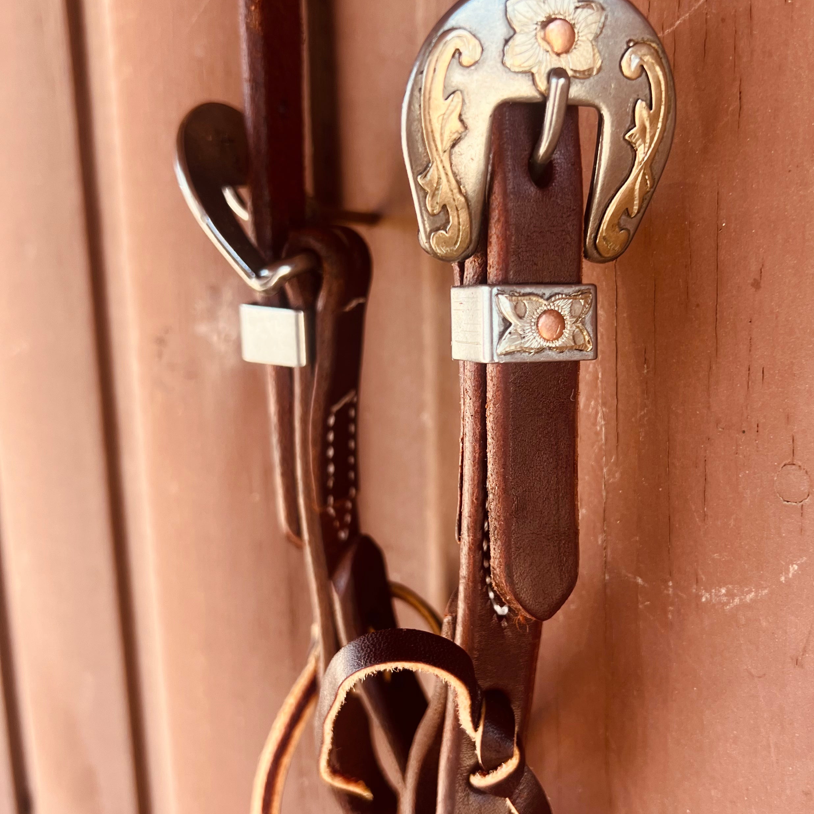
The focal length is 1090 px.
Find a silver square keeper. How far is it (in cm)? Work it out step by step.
Position in the image: (523, 323)
Edge pixels: (453, 323), (596, 322)
Apparent size = √((596 − 453)² + (323 − 322)²) = 143 px
Physical size ≈ 2.6 cm
Depth = focal length × physical size / apparent size = 1090 × 2.6 / 143 = 19.8 cm
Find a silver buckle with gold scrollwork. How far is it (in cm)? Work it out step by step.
Position in the image: (536, 68)
Edge pixels: (409, 169), (658, 39)
Apparent size = √((658 − 409)² + (169 − 39)²) = 281 px
Physical size ≈ 5.0 cm
Depth = focal length × physical size / apparent size = 1090 × 5.0 / 281 = 19.4 cm
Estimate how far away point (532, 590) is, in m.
0.208
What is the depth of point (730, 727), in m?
0.227
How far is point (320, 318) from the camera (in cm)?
24.8
